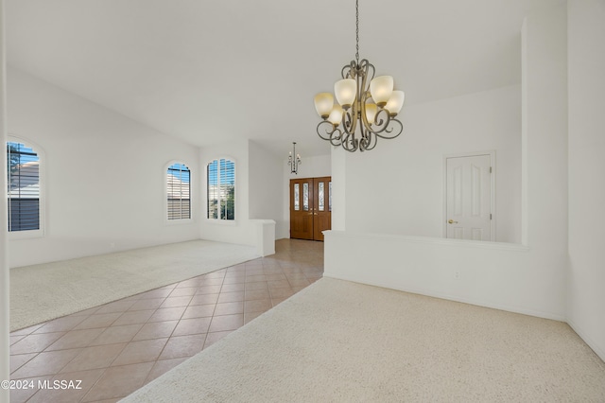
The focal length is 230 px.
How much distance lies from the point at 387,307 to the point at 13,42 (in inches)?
271

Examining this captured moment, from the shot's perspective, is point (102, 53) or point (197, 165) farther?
point (197, 165)

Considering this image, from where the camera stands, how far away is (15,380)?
5.54 feet

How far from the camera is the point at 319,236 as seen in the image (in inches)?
293

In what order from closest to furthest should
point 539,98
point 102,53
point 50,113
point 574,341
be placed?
point 574,341, point 539,98, point 102,53, point 50,113

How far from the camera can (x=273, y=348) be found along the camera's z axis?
202cm

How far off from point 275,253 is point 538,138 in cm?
498

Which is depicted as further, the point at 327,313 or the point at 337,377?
the point at 327,313

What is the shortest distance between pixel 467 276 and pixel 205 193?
693cm

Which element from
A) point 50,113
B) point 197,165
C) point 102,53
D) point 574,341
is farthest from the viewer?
point 197,165

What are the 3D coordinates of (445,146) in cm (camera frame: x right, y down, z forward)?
(247, -95, 399)

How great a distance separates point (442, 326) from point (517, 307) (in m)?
1.08

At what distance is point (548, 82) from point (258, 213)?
6.13 m

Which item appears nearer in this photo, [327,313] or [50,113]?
[327,313]

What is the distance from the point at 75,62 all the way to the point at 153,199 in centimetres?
331

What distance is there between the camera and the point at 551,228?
2.52 metres

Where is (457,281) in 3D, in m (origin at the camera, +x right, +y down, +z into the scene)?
(1.99, 1.03, 2.97)

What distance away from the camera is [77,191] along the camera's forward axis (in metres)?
5.09

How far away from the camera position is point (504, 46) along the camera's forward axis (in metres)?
2.94

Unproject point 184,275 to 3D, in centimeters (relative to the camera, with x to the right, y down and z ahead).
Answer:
(-202, 128, 397)

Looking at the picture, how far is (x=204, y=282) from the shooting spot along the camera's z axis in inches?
146

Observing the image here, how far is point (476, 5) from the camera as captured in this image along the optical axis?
244 centimetres

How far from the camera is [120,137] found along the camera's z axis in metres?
5.75
